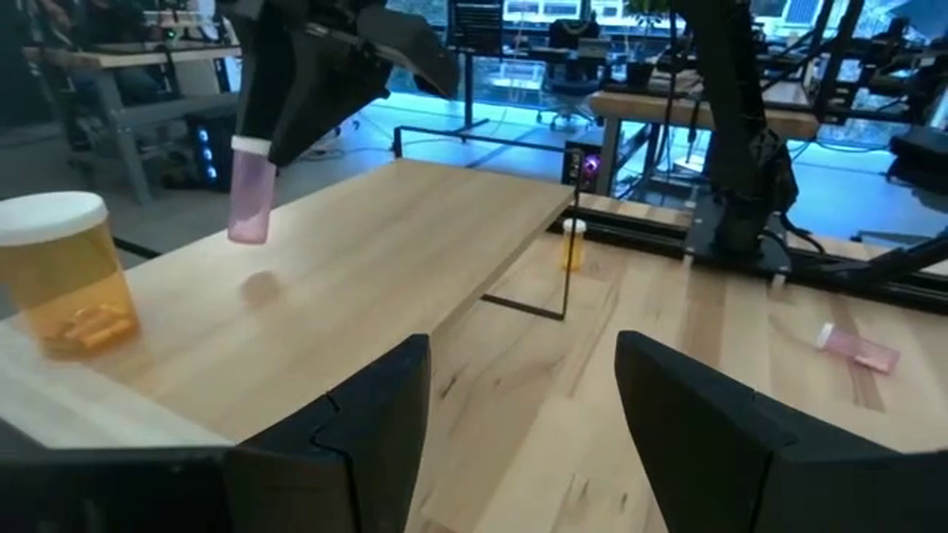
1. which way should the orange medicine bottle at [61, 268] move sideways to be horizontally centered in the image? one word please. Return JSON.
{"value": "right"}
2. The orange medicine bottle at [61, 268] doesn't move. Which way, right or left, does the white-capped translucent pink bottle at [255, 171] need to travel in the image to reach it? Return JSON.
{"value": "left"}
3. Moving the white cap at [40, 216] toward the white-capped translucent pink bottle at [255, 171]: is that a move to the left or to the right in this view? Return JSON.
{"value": "right"}
